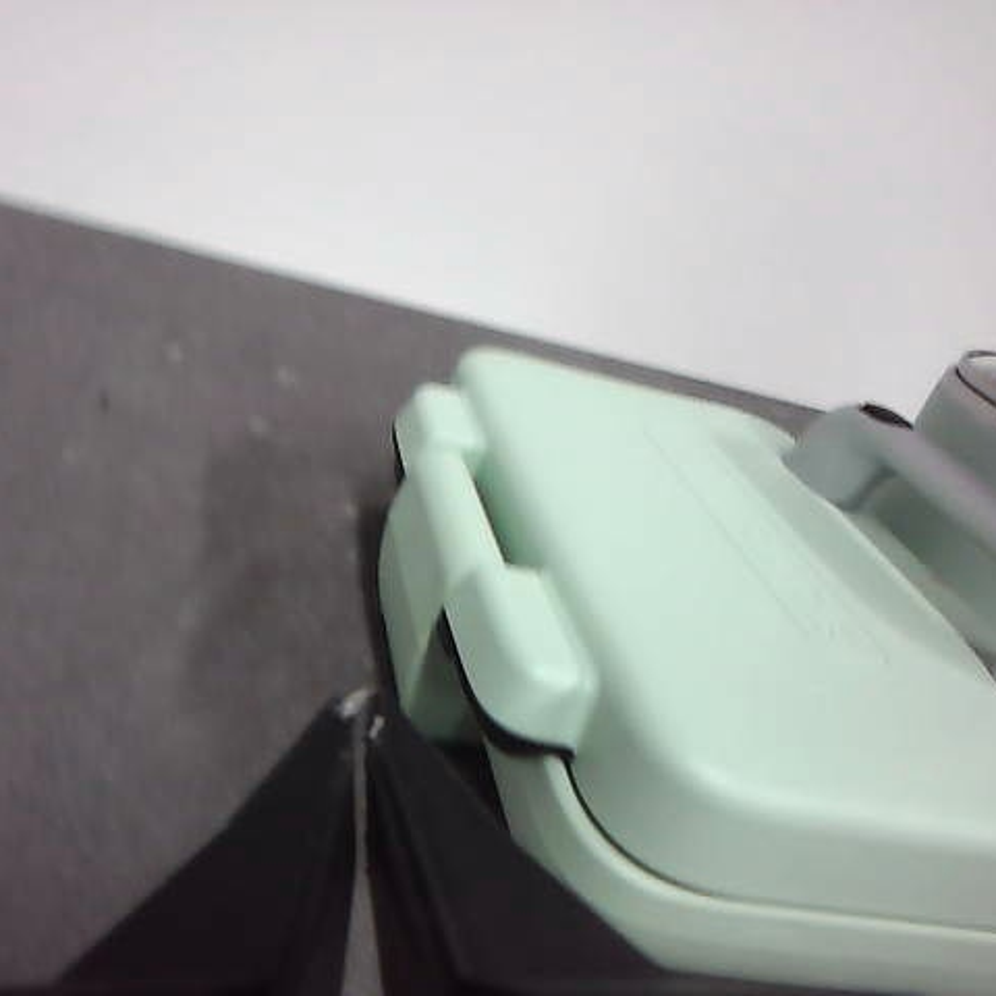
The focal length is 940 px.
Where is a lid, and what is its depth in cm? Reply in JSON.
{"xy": [789, 741], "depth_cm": 22.3}
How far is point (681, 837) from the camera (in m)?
0.210
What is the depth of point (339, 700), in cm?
31.9
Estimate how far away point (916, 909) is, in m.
0.225
